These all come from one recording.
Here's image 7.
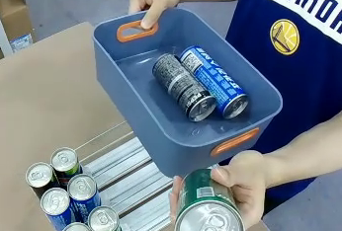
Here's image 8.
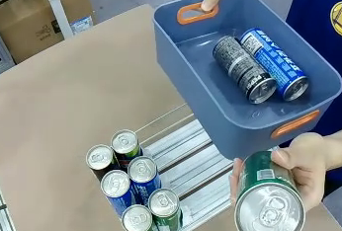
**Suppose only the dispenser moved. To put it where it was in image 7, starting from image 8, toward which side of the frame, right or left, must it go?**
left

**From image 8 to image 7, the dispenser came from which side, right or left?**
right

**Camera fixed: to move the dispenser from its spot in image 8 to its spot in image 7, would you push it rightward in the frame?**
no

